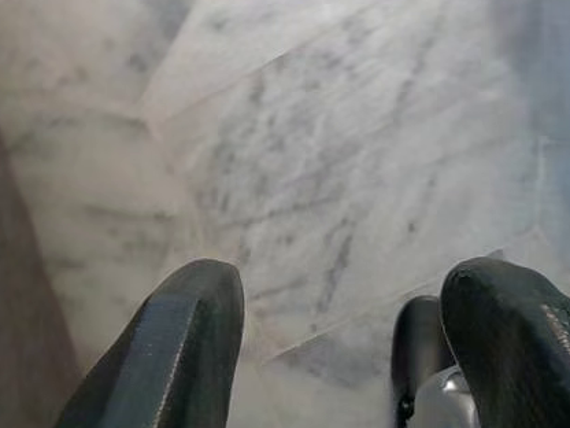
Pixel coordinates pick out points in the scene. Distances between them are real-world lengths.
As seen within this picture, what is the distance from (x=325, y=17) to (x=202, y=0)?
6.27 inches

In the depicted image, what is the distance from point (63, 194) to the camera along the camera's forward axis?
0.744 metres

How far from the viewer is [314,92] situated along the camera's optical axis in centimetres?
67.8

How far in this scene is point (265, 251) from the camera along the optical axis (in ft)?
2.206

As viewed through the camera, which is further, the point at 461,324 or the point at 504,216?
the point at 504,216

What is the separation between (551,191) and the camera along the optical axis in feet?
2.018

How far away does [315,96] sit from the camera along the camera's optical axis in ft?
2.224

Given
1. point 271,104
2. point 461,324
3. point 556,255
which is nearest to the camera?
point 461,324

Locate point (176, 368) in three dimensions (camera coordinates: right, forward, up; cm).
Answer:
(-1.3, 6.5, -1.8)

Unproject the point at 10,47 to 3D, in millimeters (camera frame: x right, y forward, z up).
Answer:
(-375, 792, 227)

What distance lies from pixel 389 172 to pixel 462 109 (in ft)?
0.361

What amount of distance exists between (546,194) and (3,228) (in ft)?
1.869

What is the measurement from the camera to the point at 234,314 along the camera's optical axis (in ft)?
0.319

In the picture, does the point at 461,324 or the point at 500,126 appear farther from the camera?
the point at 500,126

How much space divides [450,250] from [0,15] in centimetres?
68.3

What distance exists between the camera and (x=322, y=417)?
640mm

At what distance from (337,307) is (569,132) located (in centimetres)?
32.9

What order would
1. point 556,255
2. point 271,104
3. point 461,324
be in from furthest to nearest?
1. point 271,104
2. point 556,255
3. point 461,324

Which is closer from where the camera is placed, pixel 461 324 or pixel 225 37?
pixel 461 324

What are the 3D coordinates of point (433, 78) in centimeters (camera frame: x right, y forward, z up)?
(17.4, 65.3, 15.7)

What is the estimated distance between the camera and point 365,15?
26.69 inches

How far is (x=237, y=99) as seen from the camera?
27.44 inches

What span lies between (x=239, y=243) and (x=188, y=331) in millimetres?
611
